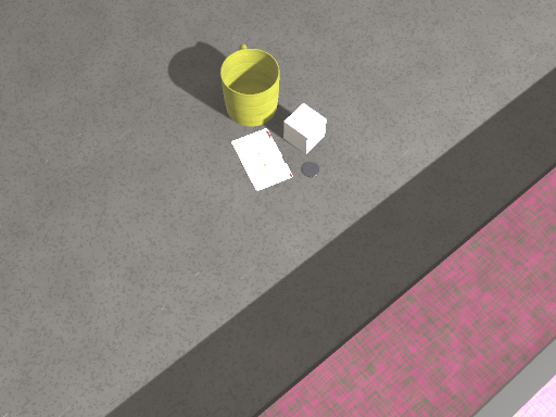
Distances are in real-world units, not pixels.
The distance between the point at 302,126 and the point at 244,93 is 11.9 cm.
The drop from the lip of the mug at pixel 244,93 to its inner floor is 7.2 cm.
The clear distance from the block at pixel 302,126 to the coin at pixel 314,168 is 1.4 cm.
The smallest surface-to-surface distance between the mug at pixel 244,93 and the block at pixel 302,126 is 3.2 cm.
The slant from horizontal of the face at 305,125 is 0°.
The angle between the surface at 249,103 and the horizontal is 89°.
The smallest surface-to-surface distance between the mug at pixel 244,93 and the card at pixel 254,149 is 0.8 cm.
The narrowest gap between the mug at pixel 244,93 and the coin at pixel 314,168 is 8.6 cm.
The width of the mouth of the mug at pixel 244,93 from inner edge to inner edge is 7.6 cm.
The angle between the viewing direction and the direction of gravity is 28°.
